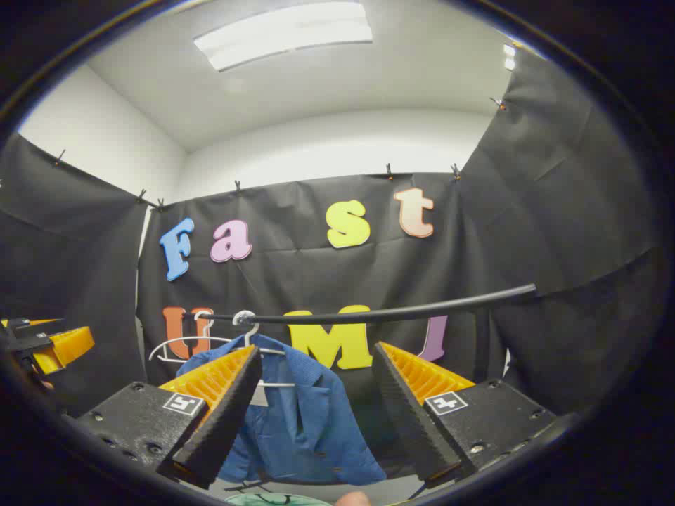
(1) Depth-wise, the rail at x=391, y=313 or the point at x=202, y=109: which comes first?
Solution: The rail at x=391, y=313.
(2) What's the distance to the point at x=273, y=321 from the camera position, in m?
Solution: 0.373 m.
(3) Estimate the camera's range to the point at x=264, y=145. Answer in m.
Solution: 2.002 m.
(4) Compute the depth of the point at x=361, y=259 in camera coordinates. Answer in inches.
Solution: 37.8 in.
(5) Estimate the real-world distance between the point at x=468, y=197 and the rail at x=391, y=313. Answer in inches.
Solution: 44.3 in.
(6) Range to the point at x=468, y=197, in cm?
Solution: 105.4 cm.
